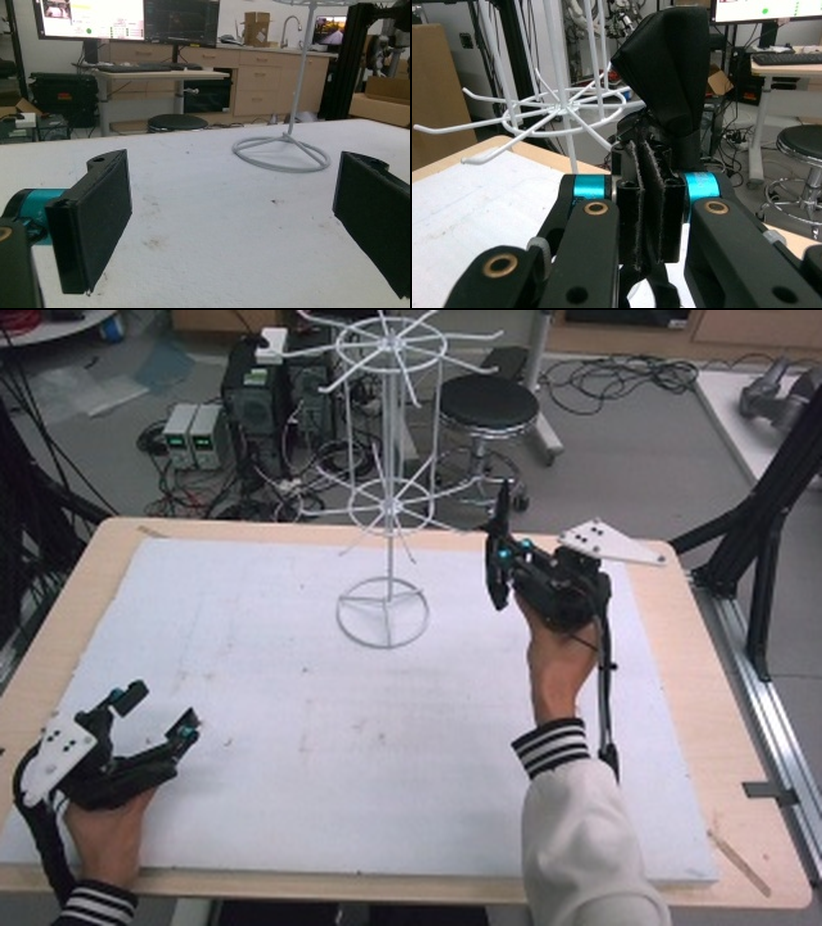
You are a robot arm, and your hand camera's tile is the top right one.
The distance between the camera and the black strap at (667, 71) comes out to 0.12 m.
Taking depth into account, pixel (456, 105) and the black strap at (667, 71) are 2.04 m apart.
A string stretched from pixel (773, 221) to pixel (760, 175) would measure 0.32 m.
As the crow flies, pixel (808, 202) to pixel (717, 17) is 1.01 m.
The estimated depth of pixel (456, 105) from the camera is 1.82 m.
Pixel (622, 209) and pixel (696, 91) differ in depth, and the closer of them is pixel (622, 209).
